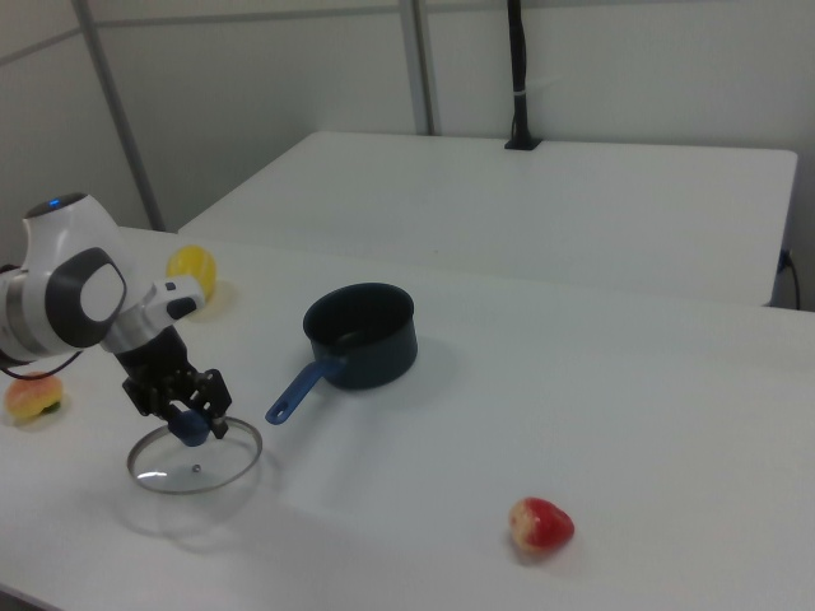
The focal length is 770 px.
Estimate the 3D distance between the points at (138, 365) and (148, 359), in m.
0.01
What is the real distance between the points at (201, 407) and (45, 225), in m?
0.29
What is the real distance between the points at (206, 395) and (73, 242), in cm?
24.8
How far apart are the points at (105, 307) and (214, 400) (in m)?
0.20
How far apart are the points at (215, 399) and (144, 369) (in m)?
0.09
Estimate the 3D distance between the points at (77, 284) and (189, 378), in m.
0.22
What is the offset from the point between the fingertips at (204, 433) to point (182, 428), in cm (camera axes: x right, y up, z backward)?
-3.0, 0.6, -0.7
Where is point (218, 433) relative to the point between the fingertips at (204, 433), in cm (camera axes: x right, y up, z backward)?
2.5, 0.5, 2.9
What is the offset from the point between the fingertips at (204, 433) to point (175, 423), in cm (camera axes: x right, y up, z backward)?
-3.7, 1.4, 0.5
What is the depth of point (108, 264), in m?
0.81
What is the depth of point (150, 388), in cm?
95.5
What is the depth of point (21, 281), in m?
0.76
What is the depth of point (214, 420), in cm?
97.8
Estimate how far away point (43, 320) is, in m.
0.75
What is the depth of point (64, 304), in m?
0.75
